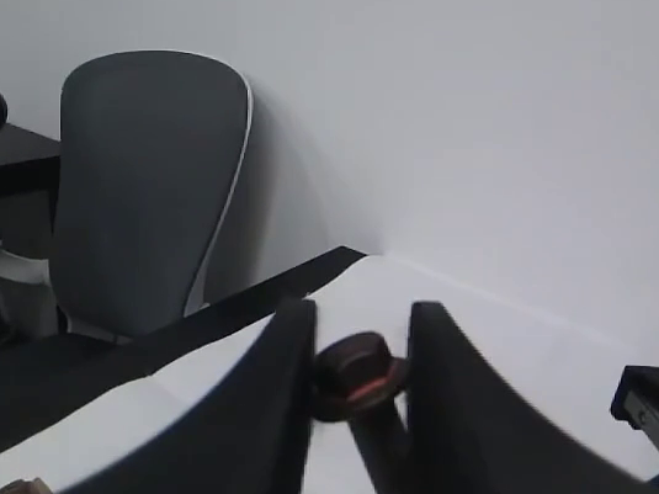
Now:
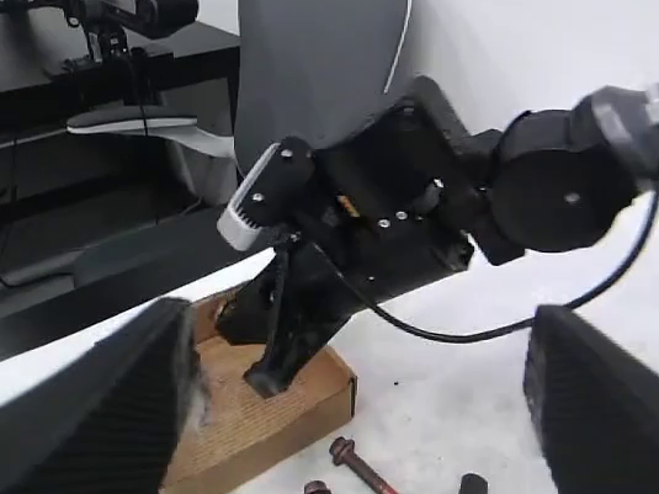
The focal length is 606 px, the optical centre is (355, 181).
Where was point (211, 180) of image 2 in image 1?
[26, 310]
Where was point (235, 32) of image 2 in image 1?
[58, 140]
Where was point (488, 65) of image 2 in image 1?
[334, 184]
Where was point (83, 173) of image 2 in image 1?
out of view
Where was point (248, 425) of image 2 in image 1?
out of view
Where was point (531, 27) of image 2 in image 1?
[374, 148]
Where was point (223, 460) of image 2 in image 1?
out of view
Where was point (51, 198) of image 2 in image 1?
out of view
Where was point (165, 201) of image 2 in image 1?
out of view
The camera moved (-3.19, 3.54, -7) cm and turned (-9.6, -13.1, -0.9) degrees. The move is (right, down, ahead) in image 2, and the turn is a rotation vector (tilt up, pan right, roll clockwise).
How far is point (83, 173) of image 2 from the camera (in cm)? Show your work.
In image 1: out of view, so can't triangulate
Depth ≈ 220.7 cm
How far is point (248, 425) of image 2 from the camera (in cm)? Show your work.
In image 1: out of view, so can't triangulate
Depth ≈ 45.2 cm
